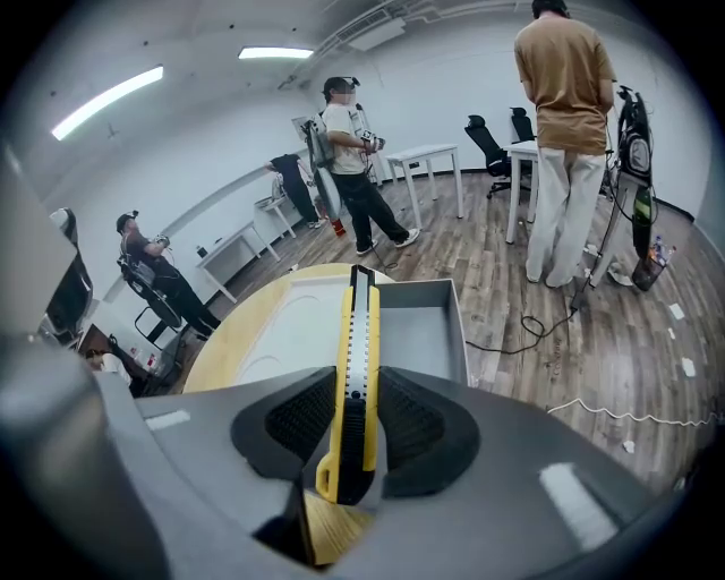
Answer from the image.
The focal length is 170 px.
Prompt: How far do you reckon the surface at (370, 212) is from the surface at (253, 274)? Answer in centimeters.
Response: 208.9 cm

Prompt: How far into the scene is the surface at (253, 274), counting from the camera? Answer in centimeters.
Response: 238.1 cm

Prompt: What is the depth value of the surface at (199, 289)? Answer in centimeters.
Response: 217.2 cm

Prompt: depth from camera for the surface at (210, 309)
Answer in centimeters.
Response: 221.2 cm

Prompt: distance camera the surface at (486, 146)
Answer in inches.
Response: 50.8 in

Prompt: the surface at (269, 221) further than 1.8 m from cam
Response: Yep

